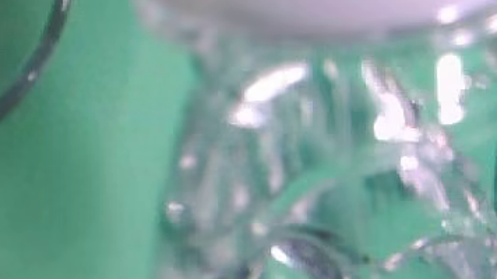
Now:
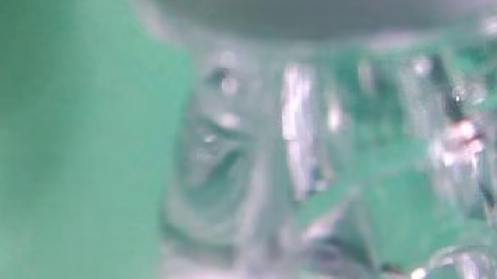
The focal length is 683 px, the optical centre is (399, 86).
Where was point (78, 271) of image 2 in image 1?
out of view
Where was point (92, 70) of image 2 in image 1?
[136, 203]
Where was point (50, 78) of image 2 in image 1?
[99, 218]
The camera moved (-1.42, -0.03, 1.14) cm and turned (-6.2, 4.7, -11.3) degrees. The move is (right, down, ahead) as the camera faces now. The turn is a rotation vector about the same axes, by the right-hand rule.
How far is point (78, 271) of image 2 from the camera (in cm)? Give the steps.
Same point in image 1: out of view, so can't triangulate
Estimated depth ≈ 19.2 cm
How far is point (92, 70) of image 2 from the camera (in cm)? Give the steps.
Same point in image 1: (136, 203)
Lens distortion: small
Corrected for the turn = (136, 203) rotated by (6.2, -4.7, 11.3) degrees = (61, 71)
Shift in x = 61 - 92 = -31 px
Pixels from centre = 61 - 399 = -338 px
Depth = (focal length · move right - pixels from centre · move ahead) / shift = (683 · (-1.42) - (-338) · 1.14) / (-31) = (-969.86 - (-385.32)) / (-31) = -584.54 / (-31) = 18.9 cm
